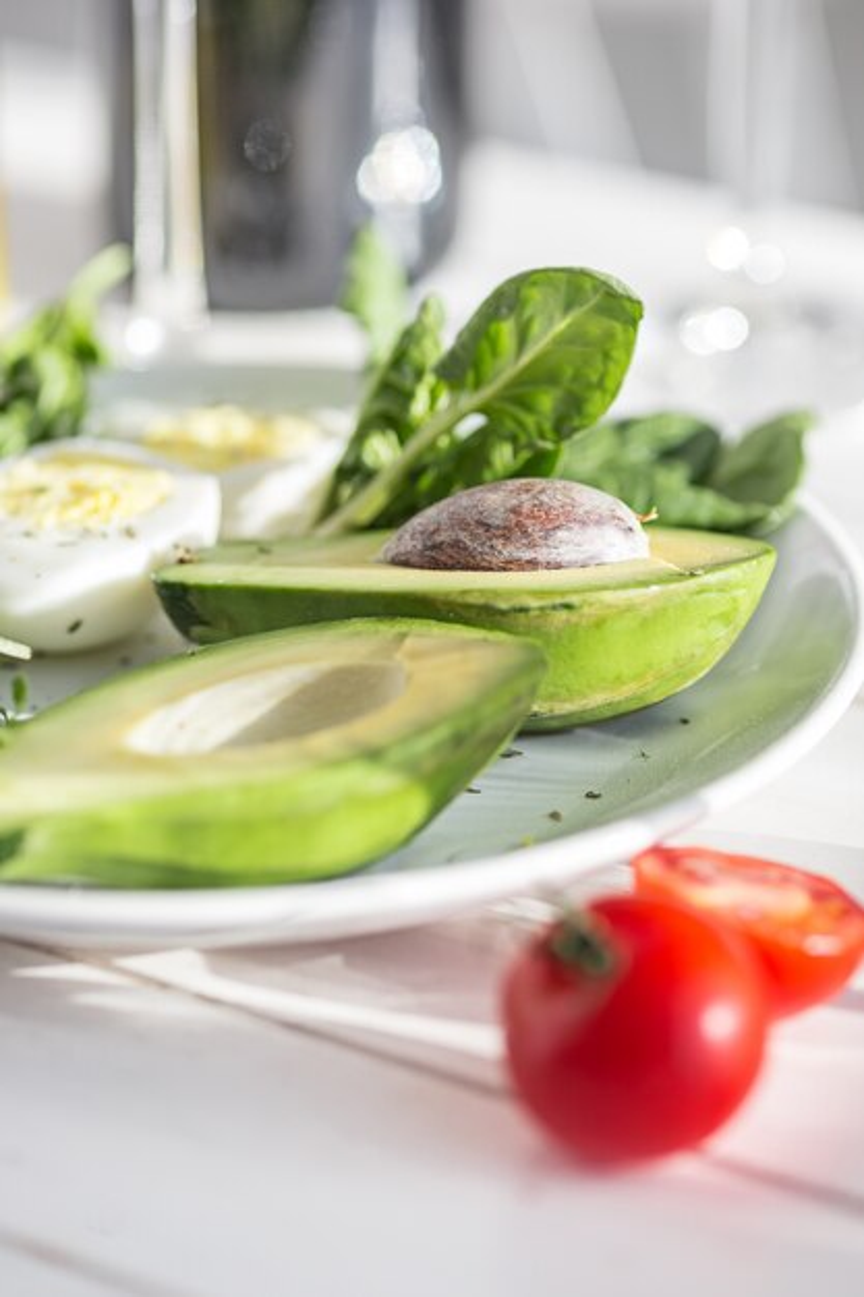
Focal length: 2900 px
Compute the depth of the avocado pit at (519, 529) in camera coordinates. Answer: That's 46.7 cm.
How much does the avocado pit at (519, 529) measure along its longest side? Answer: 4.1 cm or so.
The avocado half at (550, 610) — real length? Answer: Best guess, 9.4 cm.
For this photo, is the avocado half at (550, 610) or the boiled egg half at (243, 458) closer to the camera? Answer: The avocado half is in front.
